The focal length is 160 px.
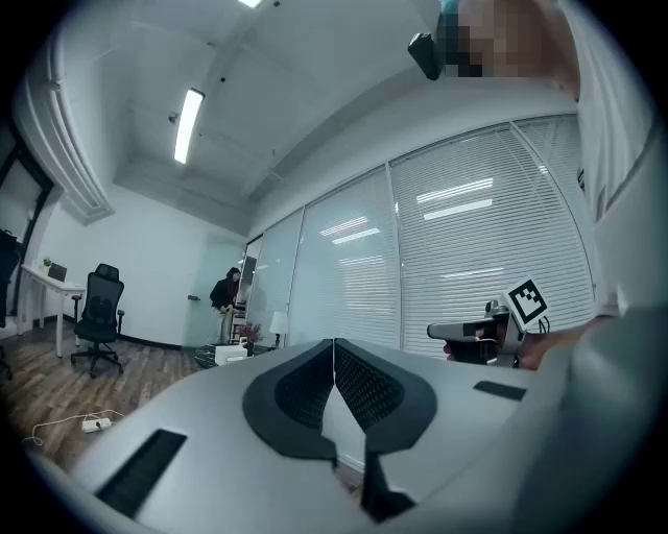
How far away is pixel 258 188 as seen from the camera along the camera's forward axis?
3152 mm

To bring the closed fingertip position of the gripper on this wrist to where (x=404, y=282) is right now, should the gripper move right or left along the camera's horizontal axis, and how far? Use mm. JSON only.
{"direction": "right", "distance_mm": 432}

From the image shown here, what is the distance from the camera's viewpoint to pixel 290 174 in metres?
2.69

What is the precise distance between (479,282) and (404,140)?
1407 millimetres

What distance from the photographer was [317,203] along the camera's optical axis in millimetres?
1779

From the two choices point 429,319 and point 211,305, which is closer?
point 429,319

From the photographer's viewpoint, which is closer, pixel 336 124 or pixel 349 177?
pixel 349 177

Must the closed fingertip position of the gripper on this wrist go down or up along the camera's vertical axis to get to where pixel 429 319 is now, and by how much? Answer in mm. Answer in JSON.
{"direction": "down", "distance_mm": 256}

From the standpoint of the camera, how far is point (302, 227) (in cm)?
183.5

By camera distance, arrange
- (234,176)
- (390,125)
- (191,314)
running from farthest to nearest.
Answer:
(234,176), (191,314), (390,125)

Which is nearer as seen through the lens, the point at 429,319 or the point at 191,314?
the point at 429,319

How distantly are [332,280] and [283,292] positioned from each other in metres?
0.71

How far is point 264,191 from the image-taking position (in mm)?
3255

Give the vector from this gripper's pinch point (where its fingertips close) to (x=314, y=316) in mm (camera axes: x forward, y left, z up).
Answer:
(1201, 172, -396)

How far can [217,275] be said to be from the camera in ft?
8.81

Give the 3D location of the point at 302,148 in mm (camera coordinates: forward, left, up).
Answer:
(2313, 540, 1985)

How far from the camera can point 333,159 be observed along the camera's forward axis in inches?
73.74

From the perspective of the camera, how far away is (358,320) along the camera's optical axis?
3.423 feet

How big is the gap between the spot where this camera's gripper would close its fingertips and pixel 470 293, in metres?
0.91

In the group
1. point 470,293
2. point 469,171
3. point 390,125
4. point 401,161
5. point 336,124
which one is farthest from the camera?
point 336,124

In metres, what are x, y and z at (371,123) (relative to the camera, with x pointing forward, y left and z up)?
(1.605, -0.481, 1.824)

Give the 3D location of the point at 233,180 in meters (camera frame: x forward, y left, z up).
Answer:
(2.861, 2.190, 1.826)

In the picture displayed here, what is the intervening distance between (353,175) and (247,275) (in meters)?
2.90

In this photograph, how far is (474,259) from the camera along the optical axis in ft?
2.28

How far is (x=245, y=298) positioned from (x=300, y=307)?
2.24 meters

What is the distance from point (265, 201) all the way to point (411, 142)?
2.98 meters

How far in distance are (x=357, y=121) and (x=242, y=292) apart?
371.0 cm
